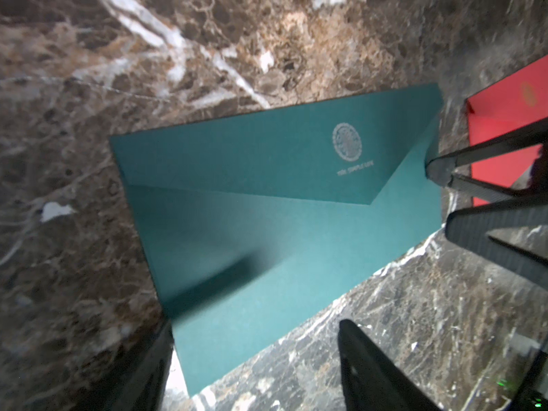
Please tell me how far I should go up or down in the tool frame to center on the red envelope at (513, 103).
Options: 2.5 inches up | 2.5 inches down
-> 2.5 inches up
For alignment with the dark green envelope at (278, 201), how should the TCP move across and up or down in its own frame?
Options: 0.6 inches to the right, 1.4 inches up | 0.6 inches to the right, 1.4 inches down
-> 0.6 inches to the right, 1.4 inches up
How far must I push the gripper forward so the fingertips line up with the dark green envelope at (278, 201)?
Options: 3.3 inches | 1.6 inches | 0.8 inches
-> 1.6 inches
